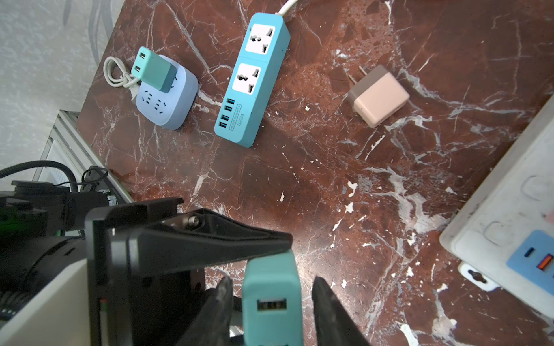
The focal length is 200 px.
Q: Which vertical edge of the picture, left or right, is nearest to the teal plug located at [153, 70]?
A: Left.
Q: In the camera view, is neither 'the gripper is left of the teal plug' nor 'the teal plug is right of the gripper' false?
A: No.
